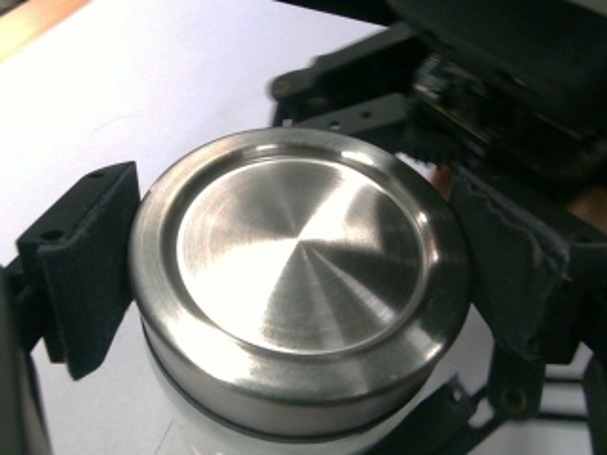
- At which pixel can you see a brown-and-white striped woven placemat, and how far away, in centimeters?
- I don't see a brown-and-white striped woven placemat.
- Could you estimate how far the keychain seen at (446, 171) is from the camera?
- There isn't a keychain in this view.
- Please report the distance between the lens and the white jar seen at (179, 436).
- 19.1 centimeters.
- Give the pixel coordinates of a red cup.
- I can't tell, because I don't see any red cup.
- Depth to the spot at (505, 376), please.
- 9.3 centimeters.
